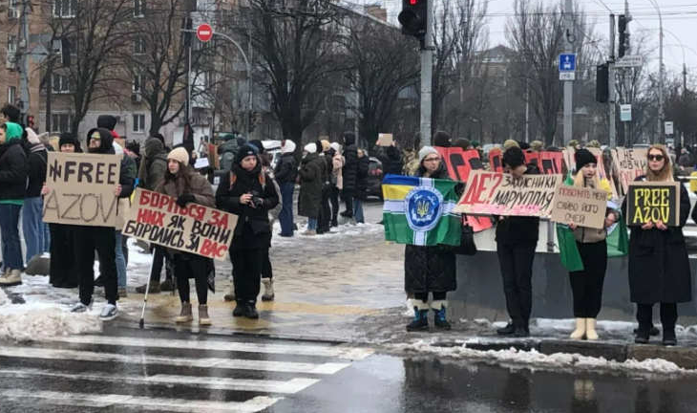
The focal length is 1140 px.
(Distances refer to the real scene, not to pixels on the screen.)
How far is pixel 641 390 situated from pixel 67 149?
7299 mm

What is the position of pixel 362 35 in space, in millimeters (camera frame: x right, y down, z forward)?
(670, -8274, 54910)

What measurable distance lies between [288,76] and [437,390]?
4292cm

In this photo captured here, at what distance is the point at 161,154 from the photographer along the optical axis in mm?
13735

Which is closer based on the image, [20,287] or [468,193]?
[468,193]

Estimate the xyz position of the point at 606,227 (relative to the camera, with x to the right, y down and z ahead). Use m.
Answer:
(2.42, 0.19, 10.54)

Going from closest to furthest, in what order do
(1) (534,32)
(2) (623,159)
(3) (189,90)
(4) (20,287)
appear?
(4) (20,287)
(2) (623,159)
(3) (189,90)
(1) (534,32)

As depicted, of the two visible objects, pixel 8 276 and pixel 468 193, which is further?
pixel 8 276

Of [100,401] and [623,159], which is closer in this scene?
[100,401]

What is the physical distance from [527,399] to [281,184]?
13.1 m

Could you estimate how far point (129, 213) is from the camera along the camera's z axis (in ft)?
39.2

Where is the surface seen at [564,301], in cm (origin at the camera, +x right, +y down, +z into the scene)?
(224, 99, 1171)

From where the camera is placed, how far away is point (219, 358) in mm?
10131

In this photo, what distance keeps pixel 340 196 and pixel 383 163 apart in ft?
14.3

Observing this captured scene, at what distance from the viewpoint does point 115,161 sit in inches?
485

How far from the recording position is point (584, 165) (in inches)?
426

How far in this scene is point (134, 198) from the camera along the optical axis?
1180cm

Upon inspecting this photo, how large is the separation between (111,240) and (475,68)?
57.1m

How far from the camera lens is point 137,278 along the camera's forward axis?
15.2 m

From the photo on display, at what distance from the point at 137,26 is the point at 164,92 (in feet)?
13.3

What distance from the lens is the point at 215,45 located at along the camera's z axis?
66.4 metres

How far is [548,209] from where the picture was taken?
422 inches

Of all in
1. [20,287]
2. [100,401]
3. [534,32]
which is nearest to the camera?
[100,401]
